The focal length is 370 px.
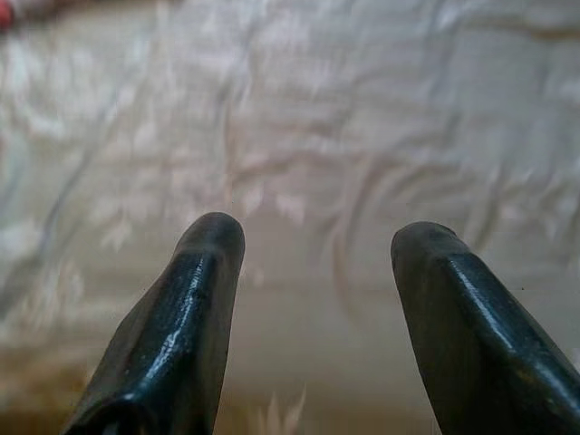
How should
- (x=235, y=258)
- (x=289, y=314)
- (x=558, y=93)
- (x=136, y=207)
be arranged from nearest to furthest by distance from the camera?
(x=235, y=258) < (x=289, y=314) < (x=136, y=207) < (x=558, y=93)

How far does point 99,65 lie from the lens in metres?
0.48

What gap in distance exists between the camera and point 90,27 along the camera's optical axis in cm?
52.5

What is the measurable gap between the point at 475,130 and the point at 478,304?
0.46 metres

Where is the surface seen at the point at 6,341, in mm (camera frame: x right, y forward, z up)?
(-245, 313, -107)

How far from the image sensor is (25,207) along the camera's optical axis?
0.37 m

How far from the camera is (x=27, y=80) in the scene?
0.46 m

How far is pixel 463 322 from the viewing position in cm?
6.4

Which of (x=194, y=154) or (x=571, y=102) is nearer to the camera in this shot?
(x=194, y=154)

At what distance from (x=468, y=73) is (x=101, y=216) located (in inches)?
20.05

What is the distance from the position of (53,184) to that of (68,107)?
4.65 inches

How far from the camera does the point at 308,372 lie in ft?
1.01

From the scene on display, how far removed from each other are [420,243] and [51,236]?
37.6cm

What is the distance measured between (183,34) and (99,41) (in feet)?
0.38

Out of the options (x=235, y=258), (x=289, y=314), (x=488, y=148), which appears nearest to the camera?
(x=235, y=258)

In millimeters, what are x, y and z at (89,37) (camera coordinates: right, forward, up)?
(-286, 513, 255)

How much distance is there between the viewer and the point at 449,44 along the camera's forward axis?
54.4cm

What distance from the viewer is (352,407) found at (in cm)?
30.1

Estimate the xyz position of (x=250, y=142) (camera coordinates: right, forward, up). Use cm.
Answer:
(-4.8, 43.1, 8.8)

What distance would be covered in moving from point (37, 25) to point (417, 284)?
2.133 ft

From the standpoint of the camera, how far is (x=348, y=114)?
1.508ft

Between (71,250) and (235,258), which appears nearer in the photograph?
(235,258)

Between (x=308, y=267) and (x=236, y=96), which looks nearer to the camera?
(x=308, y=267)
